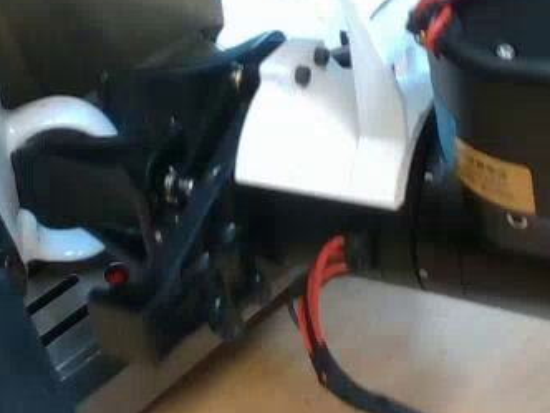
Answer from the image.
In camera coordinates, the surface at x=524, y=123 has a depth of 8.3 inches.
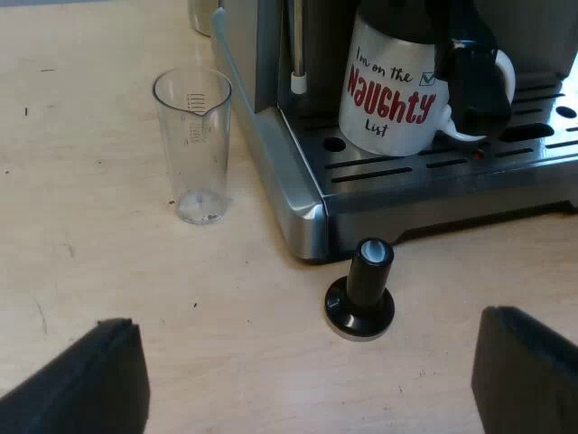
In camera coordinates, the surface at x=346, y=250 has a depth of 16.3 inches.
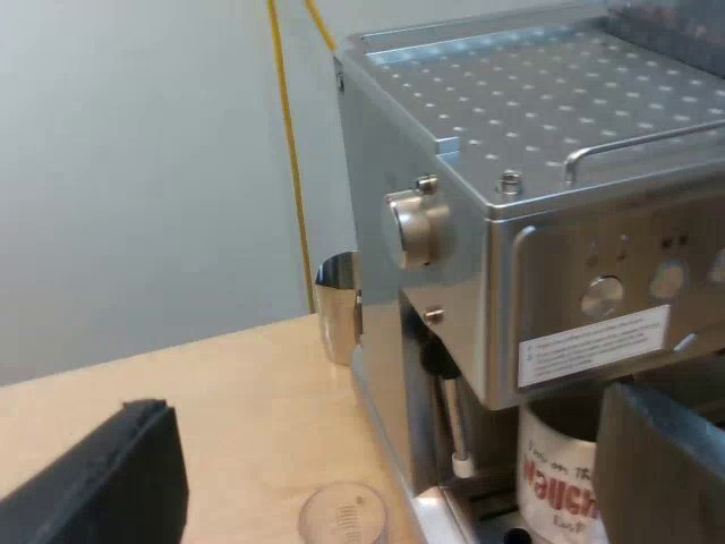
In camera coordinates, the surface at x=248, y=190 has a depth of 44.0 inches.
